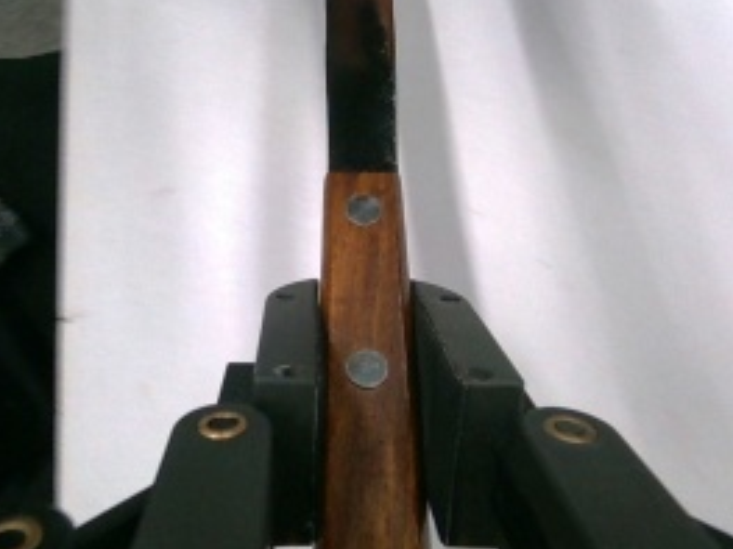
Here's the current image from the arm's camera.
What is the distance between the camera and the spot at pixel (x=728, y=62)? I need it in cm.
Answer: 18.8 centimeters or so.
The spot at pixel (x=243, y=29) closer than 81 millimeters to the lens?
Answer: No
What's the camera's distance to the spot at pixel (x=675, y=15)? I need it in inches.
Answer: Close to 7.6 inches.
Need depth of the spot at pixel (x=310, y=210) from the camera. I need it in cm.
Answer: Maybe 16.9 centimeters.
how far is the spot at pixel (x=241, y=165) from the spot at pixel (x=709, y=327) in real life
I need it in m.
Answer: approx 0.129 meters
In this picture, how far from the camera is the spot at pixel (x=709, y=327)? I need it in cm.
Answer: 15.7 centimeters.
